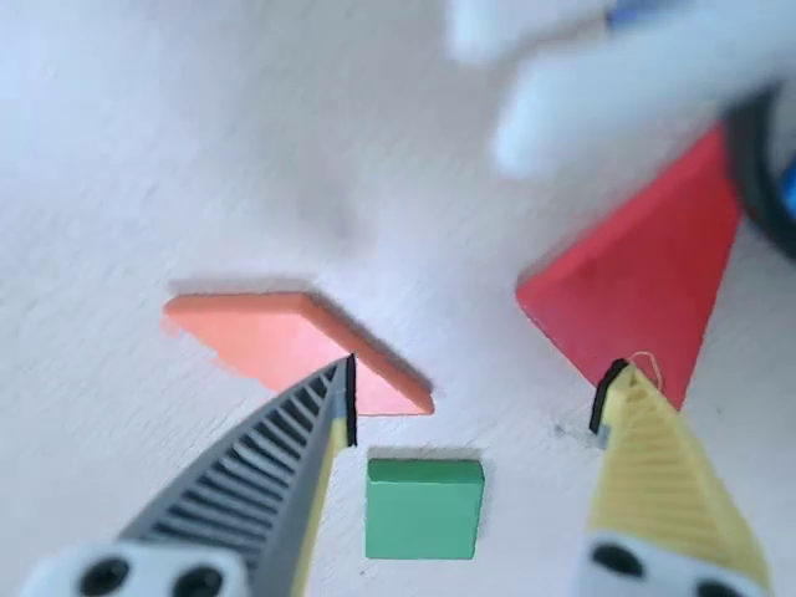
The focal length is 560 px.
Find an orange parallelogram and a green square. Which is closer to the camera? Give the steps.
Orange parallelogram: pixel (292, 342), depth ≈ 14.0 cm
Green square: pixel (423, 508), depth ≈ 16.4 cm
Depths: 14.0 < 16.4
Answer: orange parallelogram
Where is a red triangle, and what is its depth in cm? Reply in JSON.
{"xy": [641, 300], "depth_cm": 14.0}
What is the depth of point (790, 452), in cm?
16.9
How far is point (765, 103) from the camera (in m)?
0.121
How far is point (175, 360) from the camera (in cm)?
14.7
